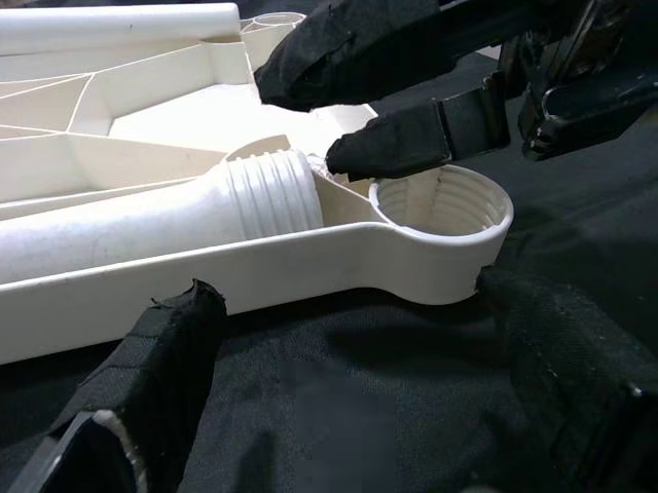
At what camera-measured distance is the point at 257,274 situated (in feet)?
0.491

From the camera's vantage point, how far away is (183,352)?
0.079m

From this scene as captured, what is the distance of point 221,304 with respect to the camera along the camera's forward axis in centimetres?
10.2

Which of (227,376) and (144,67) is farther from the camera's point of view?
(144,67)

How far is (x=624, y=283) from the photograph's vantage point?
0.570ft

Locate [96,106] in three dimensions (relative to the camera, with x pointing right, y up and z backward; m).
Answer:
(-0.161, 0.097, -0.289)

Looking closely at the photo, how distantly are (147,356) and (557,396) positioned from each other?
0.228 ft

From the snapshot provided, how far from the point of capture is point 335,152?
0.167 meters

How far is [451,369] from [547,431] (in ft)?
0.239

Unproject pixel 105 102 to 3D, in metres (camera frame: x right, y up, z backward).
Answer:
(-0.164, 0.106, -0.306)

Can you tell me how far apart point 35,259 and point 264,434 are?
0.096 meters

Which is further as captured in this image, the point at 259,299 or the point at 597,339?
the point at 259,299

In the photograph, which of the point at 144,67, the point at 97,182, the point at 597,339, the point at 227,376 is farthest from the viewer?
the point at 144,67

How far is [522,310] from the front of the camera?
0.083m

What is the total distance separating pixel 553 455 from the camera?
0.237 ft

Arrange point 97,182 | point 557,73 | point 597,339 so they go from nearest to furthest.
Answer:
point 597,339
point 557,73
point 97,182

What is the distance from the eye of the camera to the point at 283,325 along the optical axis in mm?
163

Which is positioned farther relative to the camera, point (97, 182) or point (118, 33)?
point (118, 33)

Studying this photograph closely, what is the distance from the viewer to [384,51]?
0.311ft

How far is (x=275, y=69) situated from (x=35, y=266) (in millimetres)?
105

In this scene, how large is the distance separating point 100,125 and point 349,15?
249 mm

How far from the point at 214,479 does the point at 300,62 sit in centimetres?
11.6

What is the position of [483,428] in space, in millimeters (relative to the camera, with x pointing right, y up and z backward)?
(48, -57, -130)
